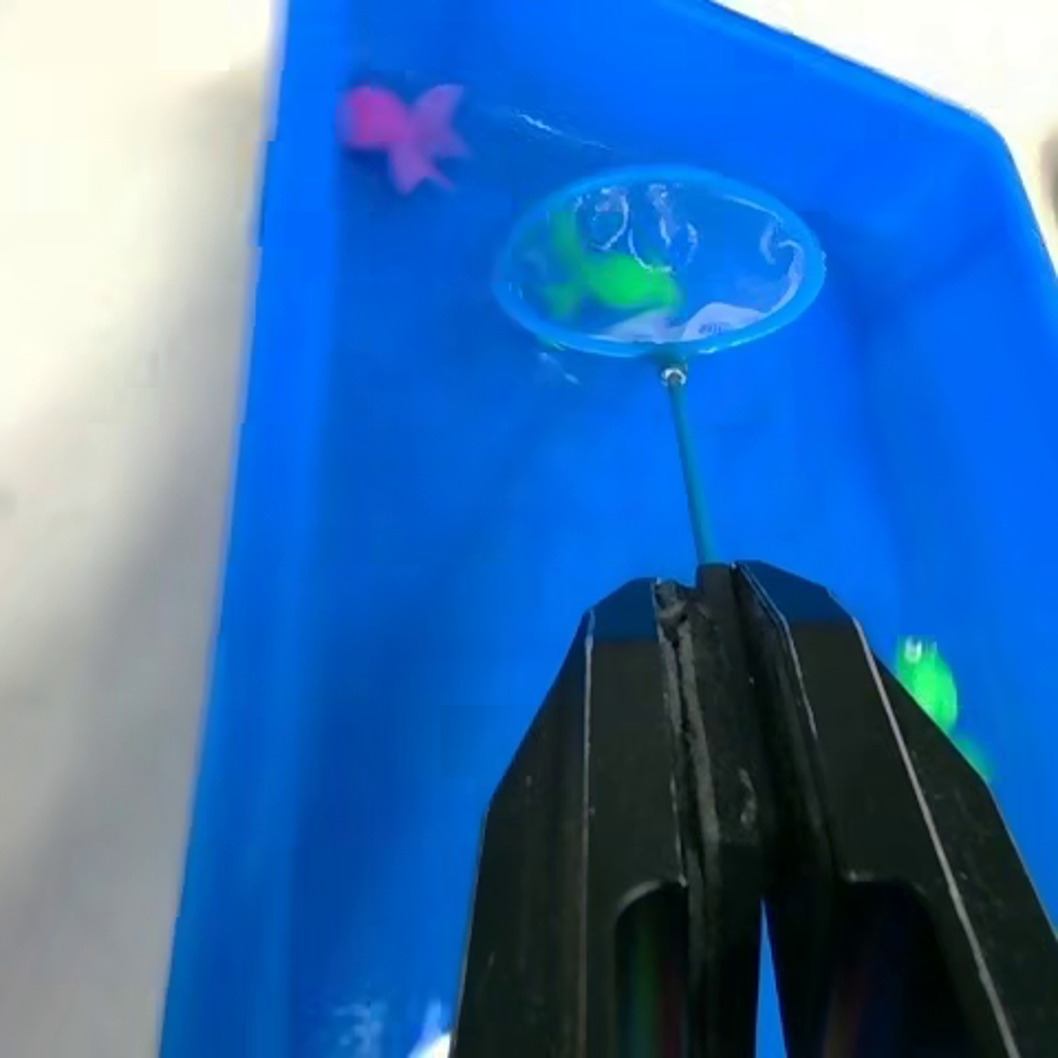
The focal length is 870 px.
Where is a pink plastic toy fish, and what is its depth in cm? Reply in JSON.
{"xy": [415, 133], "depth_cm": 21.1}
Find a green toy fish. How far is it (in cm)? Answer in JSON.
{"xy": [620, 281], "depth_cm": 21.0}
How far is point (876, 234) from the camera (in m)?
0.26
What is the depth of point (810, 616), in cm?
7.5
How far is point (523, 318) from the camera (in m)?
0.21
